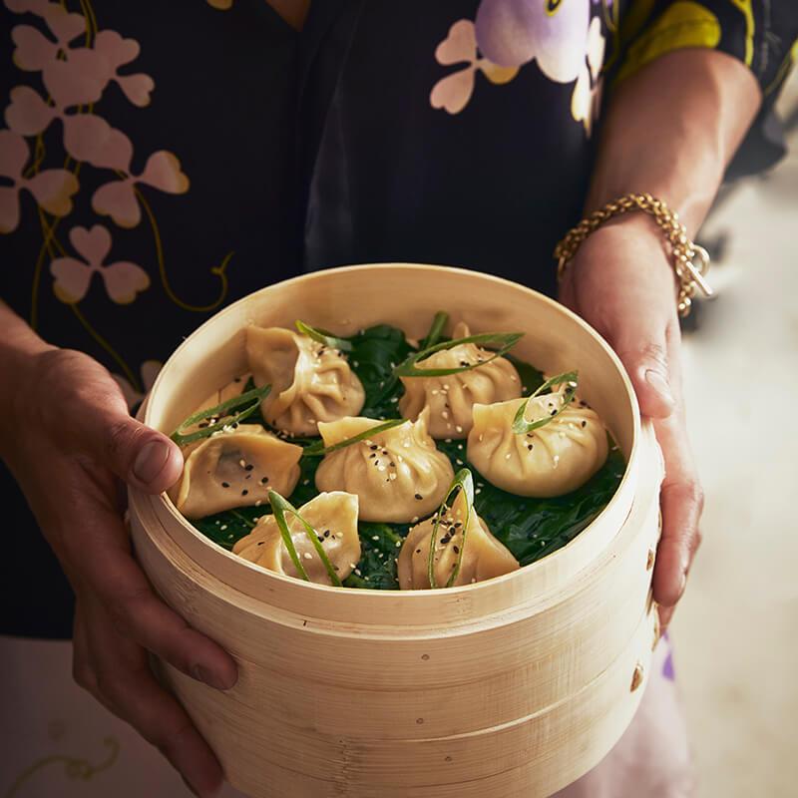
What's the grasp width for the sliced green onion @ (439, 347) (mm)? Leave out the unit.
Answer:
15
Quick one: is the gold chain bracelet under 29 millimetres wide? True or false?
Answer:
false
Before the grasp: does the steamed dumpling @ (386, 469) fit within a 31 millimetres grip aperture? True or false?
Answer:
false
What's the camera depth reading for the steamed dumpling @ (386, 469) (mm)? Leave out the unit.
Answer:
705
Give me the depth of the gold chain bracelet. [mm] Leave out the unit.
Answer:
819
